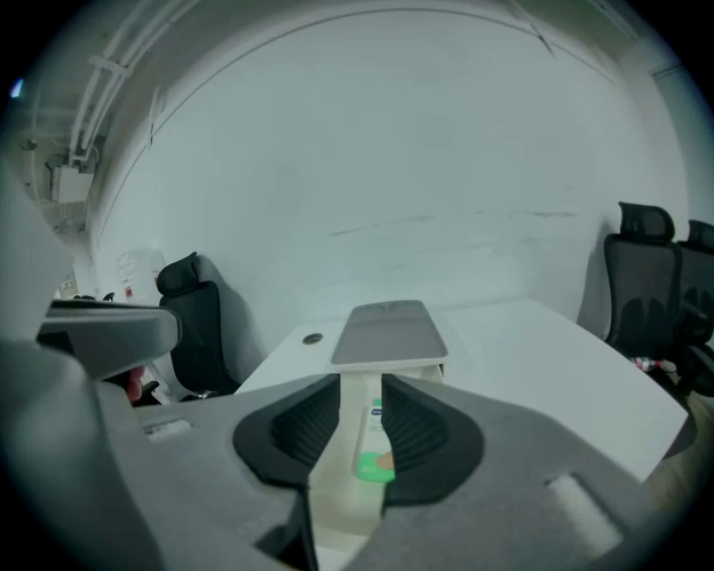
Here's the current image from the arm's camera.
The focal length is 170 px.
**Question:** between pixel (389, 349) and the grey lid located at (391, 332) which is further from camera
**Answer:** the grey lid located at (391, 332)

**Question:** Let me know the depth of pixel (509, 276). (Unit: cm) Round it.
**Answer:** 51 centimeters

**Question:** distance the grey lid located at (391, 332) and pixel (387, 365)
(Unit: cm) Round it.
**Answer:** 10 centimeters

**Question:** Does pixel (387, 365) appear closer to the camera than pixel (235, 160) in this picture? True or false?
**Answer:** true

